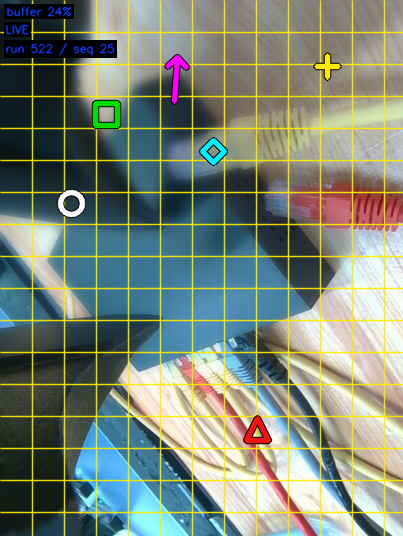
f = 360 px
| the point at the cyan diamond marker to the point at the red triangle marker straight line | 184 mm |
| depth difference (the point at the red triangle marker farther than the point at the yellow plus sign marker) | 119 mm |
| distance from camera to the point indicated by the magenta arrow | 137 mm |
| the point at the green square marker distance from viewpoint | 175 mm |
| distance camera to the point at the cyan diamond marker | 111 mm |
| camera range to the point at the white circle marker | 90 mm |
